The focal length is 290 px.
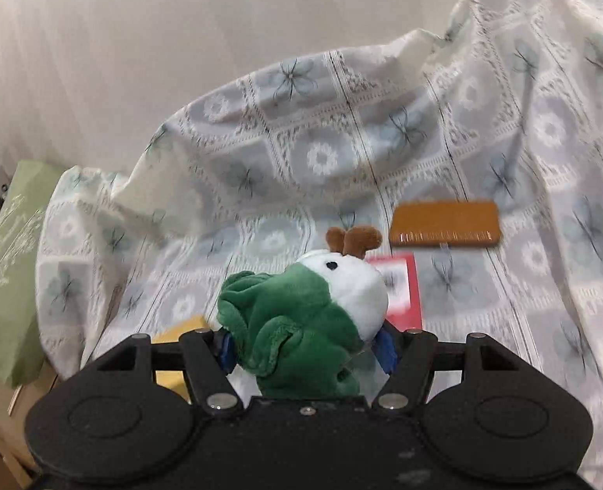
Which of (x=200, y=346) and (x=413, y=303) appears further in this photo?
(x=413, y=303)

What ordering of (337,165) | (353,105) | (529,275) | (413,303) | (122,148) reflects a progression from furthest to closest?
1. (122,148)
2. (337,165)
3. (353,105)
4. (529,275)
5. (413,303)

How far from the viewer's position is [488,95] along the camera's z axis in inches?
10.93

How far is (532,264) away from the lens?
255 millimetres

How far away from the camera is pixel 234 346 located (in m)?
0.10

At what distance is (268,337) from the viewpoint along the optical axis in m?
0.10

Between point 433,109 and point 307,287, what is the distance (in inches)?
13.46

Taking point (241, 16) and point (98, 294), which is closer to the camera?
point (241, 16)

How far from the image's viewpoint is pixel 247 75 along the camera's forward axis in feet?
1.21

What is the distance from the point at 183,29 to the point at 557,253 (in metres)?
0.60

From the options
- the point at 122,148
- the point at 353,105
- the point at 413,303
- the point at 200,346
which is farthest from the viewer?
the point at 122,148

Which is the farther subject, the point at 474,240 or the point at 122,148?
the point at 122,148

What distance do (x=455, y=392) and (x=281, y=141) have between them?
39.0 centimetres

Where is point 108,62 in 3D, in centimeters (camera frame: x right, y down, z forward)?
(-36.2, -33.9, 37.4)

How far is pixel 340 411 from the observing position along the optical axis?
5.4cm

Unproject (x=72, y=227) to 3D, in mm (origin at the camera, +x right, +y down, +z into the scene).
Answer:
(-411, -32, 404)

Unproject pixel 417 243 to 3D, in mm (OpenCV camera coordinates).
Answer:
(146, -3, 347)

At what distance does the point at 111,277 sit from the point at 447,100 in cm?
60.4

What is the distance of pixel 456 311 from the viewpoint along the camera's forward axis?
262 millimetres

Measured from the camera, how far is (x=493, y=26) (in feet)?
0.75

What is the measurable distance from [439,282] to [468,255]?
0.177 ft

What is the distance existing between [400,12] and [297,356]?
0.43 meters

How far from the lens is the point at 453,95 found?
0.30 m
